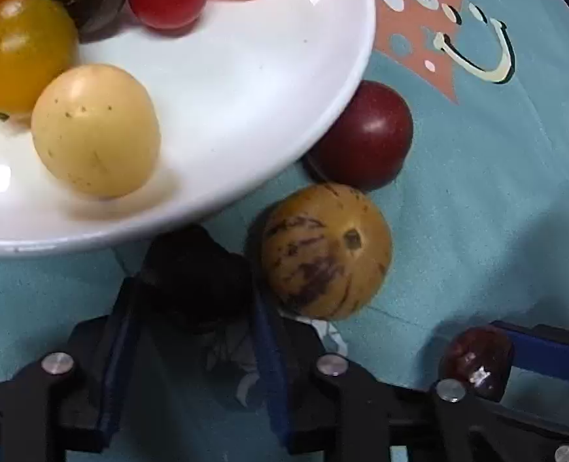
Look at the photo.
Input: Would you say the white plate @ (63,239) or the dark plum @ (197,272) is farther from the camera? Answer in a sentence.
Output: Ranking the white plate @ (63,239) and the dark plum @ (197,272) by depth, the farther comes out as the dark plum.
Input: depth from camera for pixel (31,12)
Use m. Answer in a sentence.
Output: The range from the camera to pixel (31,12) is 0.088 meters.
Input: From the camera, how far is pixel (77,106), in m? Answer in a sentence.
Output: Pixel (77,106) lies at roughly 0.085 meters from the camera.
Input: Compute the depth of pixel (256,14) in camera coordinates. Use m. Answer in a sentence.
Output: The distance from the camera to pixel (256,14) is 0.153 meters.
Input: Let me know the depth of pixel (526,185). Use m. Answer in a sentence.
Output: From where the picture was taken, pixel (526,185) is about 0.191 meters away.
